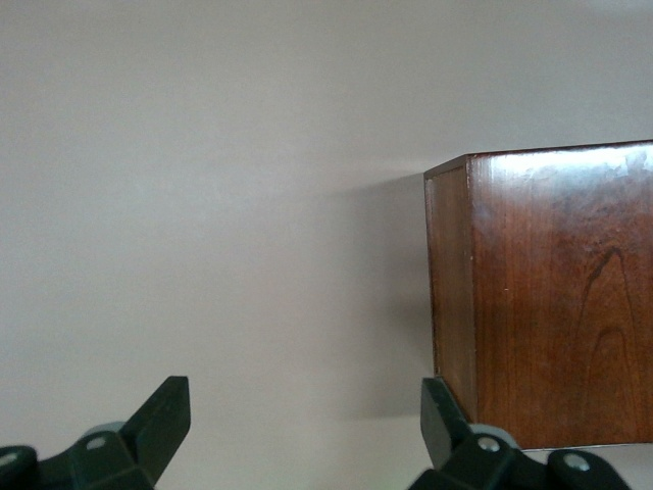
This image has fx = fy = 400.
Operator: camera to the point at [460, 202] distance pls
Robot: 18.1 in
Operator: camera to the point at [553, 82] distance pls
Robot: 24.5 in
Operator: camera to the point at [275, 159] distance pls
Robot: 25.2 in
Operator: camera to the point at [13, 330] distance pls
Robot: 26.5 in
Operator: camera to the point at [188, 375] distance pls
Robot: 26.6 in
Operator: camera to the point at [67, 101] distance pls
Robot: 25.1 in
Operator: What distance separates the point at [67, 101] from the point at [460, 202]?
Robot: 24.9 in
